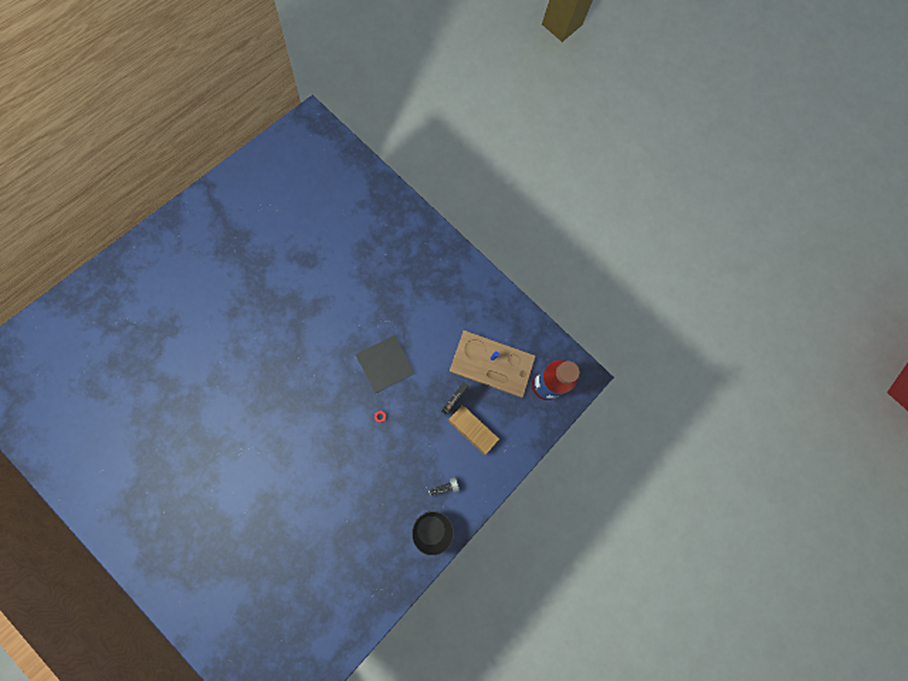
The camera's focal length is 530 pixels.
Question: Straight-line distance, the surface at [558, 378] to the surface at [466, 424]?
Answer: approximately 15.9 centimeters

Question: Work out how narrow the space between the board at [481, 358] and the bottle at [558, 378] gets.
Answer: approximately 0.8 centimeters

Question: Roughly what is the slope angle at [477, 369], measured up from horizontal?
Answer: approximately 0 deg

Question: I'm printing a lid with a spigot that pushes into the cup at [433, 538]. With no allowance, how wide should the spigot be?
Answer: approximately 5.6 centimeters

